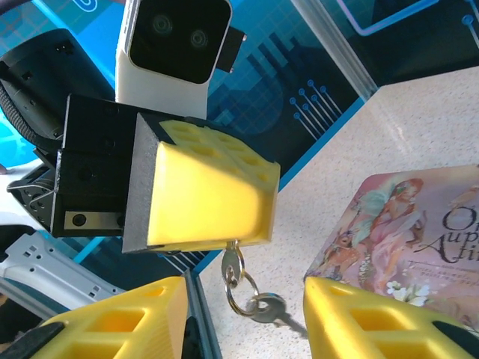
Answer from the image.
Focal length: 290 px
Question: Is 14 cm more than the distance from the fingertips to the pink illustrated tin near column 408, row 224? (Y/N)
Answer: N

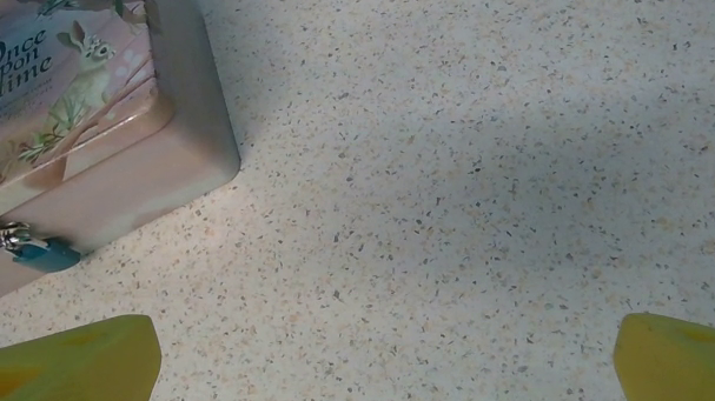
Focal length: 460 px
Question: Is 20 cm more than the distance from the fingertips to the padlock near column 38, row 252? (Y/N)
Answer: N

